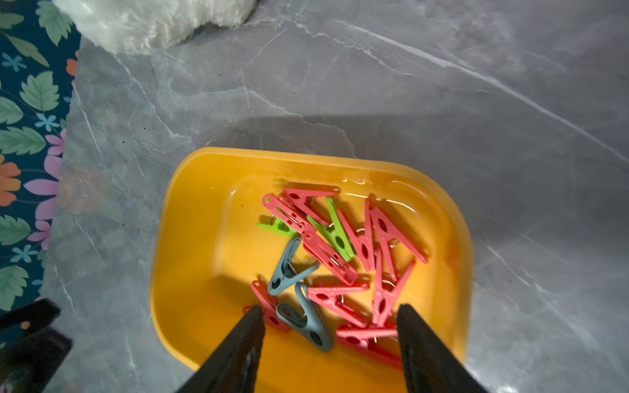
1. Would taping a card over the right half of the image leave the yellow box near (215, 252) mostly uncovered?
yes
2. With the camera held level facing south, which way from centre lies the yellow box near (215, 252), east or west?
east
